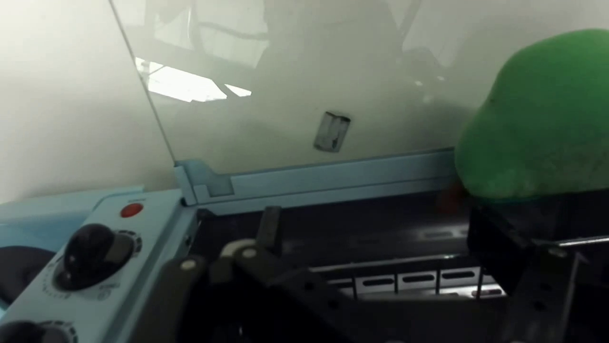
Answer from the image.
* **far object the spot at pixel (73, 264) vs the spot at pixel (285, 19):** The spot at pixel (285, 19)
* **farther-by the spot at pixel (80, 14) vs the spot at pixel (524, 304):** 11.0 cm
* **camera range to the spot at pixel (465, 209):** 21.7 cm
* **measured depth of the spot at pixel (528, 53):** 14.5 cm
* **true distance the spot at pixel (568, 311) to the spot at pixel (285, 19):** 17.6 cm
